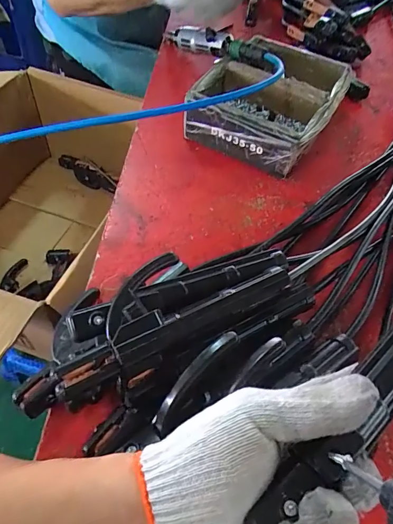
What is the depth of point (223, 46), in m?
0.658
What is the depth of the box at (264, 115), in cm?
60.6
